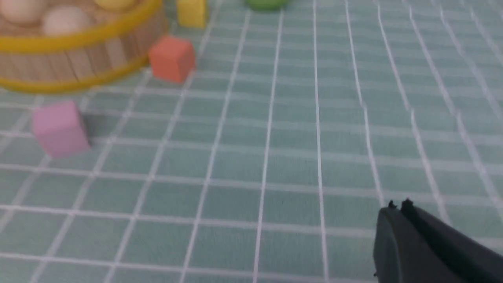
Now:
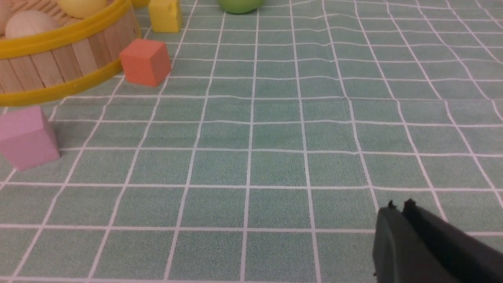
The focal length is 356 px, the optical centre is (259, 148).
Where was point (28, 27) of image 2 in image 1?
[64, 22]
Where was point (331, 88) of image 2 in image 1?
[348, 95]
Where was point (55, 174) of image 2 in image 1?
[85, 163]
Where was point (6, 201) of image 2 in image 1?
[41, 186]
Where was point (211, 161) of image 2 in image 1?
[229, 159]
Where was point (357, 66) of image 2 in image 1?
[374, 72]
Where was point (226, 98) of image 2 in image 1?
[246, 99]
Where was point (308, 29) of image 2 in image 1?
[329, 33]
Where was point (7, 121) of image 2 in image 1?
[43, 112]
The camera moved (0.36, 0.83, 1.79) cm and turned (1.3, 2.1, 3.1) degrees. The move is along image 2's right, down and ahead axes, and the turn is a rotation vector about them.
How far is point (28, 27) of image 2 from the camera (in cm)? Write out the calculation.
In image 1: (64, 22)
Lens distortion: small
With the camera's turn undone = (64, 22) rotated by (-1.3, -2.1, -3.1) degrees = (42, 40)
Disparity in x = 42 - 28 = 14 px
Pixels from centre = 42 - 259 = -217 px
Depth = (focal length * move right - pixels from centre * move ahead) / disparity = (356 * 0.36 - (-217) * 1.79) / 14 = (128.16 - (-388.43)) / 14 = 516.59 / 14 = 36.9 cm
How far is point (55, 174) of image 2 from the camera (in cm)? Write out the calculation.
In image 1: (85, 163)
Lens distortion: small
With the camera's turn undone = (85, 163) rotated by (-1.3, -2.1, -3.1) degrees = (70, 181)
Disparity in x = 70 - 55 = 15 px
Pixels from centre = 70 - 259 = -189 px
Depth = (focal length * move right - pixels from centre * move ahead) / disparity = (356 * 0.36 - (-189) * 1.79) / 15 = (128.16 - (-338.31)) / 15 = 466.47 / 15 = 31.1 cm
